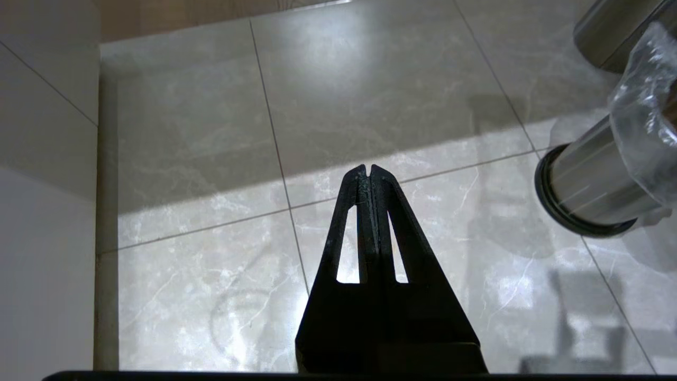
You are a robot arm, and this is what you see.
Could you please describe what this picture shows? A black gripper points out over a shiny, light-coloured tiled floor, with metallic cylindrical objects on the right, one of them with clear plastic over its top.
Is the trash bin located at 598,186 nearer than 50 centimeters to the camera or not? no
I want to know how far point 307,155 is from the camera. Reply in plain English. Estimated at 84.1 centimeters.
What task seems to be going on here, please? No clear task can be made out, as the empty gripper is simply above a tiled floor.
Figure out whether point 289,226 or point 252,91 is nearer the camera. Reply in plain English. Point 289,226, by the look of it.
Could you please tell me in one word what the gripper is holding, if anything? Nothing
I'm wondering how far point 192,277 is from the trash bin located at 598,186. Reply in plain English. Best guess: 82.5 centimeters.
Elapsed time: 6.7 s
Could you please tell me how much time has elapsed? The elapsed time is 6.7 s.
